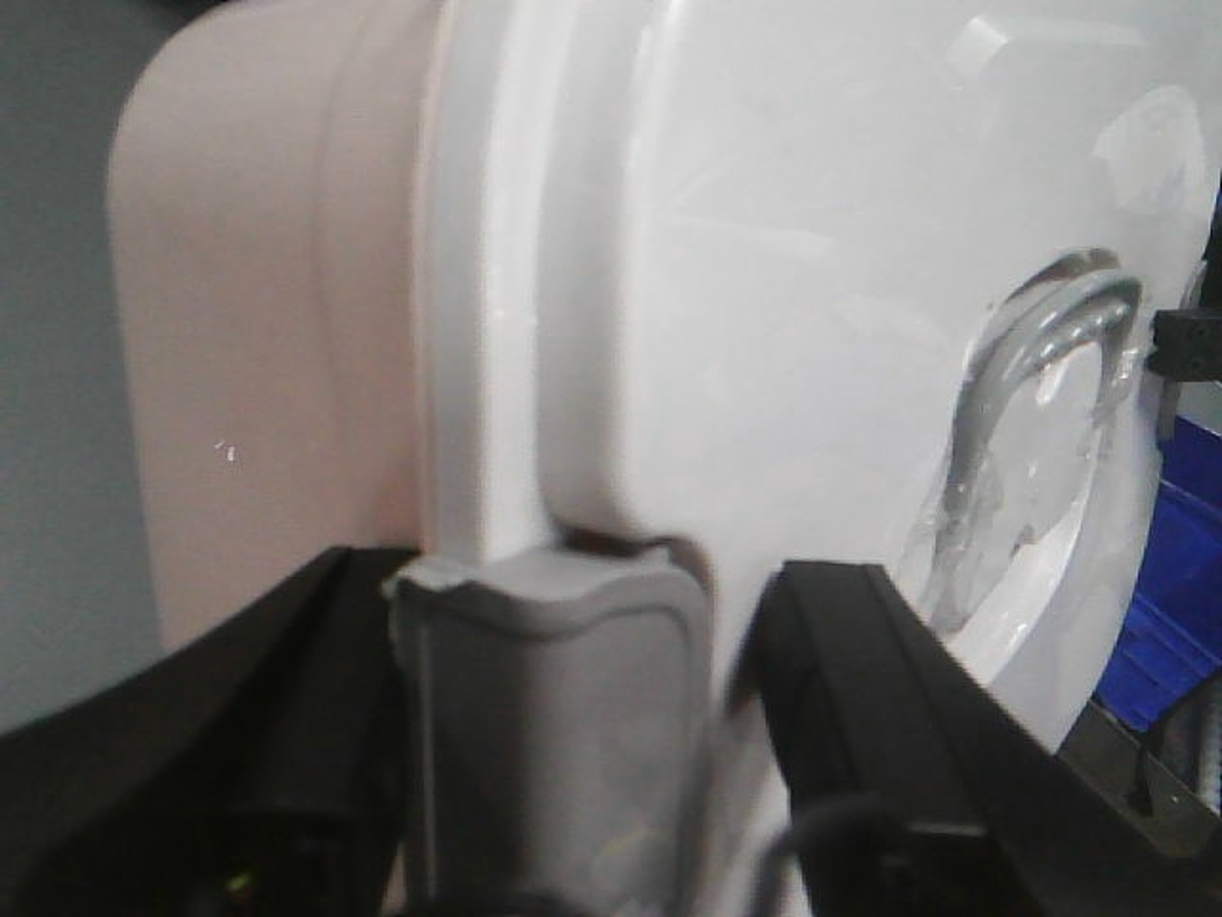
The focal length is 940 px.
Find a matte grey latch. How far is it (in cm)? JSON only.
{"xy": [545, 688], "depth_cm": 8.5}
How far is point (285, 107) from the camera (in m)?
0.102
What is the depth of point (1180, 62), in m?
0.170
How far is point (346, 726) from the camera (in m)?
0.081
